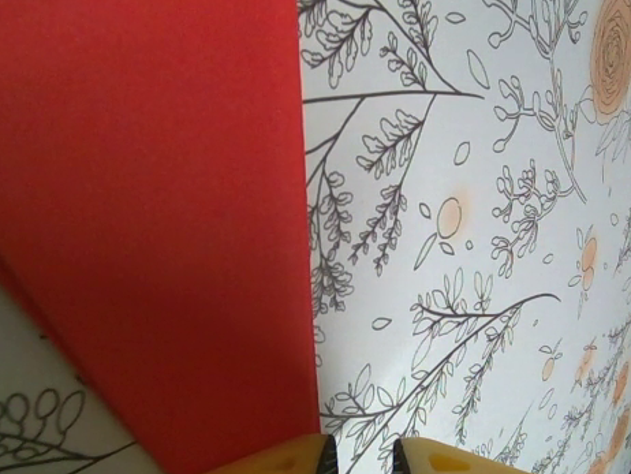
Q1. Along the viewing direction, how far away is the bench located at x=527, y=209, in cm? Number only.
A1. 13.8

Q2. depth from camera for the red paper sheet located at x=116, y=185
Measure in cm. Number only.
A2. 6.1

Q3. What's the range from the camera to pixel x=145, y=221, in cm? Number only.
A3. 6.4

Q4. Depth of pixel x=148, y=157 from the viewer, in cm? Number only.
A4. 6.3

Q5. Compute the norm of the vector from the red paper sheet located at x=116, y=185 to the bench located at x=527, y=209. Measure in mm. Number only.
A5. 110

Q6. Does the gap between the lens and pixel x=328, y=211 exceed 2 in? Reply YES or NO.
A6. YES

